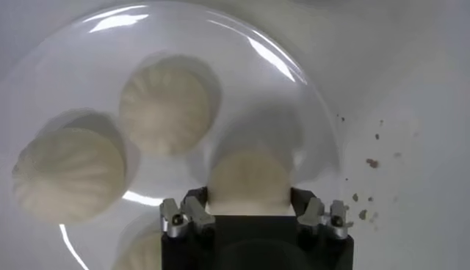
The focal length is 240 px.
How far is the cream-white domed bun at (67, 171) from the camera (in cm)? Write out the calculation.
True size: about 8.1 cm
Edge pixels: (64, 128), (72, 223)
Size in pixels = sqrt((72 - 64)^2 + (223 - 128)^2) = 95 px
Distance = focal length * true size / size in pixels = 240 * 8.1 / 95 = 20.5 cm
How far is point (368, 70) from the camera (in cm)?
26.4
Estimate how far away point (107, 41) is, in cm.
21.4
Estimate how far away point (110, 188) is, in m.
0.205
